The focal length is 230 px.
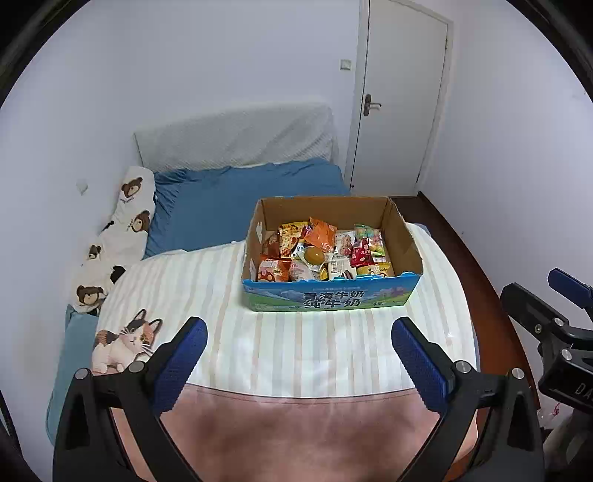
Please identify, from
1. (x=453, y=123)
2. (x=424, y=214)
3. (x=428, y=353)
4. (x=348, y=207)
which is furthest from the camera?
(x=424, y=214)

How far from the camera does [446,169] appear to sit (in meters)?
1.710

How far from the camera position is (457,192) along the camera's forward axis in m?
1.634

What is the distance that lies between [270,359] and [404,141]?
2.096 m

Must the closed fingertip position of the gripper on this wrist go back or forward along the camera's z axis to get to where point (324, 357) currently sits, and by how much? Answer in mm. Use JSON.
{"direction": "forward", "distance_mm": 259}

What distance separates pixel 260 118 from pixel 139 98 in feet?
3.205

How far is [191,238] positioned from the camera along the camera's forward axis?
42.67 inches

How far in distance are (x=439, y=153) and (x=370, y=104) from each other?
85.7cm

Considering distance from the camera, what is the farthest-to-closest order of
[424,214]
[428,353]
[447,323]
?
1. [424,214]
2. [447,323]
3. [428,353]

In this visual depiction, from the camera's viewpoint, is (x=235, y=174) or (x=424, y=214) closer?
(x=235, y=174)

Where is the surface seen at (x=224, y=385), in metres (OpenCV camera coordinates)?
(-0.136, 0.244, 0.349)

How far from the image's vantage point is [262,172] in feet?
4.926

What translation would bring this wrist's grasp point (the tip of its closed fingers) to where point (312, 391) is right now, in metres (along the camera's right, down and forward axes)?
(0.025, 0.214, 0.219)

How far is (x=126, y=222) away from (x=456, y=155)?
2538 mm

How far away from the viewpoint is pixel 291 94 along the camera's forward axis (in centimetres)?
136.1

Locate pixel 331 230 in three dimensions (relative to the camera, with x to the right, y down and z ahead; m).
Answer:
(0.081, -0.051, 0.552)

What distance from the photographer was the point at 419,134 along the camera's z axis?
170.0 centimetres

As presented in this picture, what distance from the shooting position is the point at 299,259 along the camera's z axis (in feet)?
1.606

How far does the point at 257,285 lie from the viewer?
0.381m

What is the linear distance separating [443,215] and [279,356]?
2.169 meters

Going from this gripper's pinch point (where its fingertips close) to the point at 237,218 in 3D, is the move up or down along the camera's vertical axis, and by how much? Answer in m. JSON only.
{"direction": "up", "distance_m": 0.215}

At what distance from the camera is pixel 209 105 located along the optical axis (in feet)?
4.255

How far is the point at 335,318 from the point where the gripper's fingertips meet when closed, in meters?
0.334

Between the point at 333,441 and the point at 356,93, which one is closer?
the point at 333,441

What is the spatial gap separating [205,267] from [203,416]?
33.3 centimetres

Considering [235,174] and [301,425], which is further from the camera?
[235,174]

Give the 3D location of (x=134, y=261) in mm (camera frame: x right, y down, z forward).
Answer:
(-829, 52, 935)
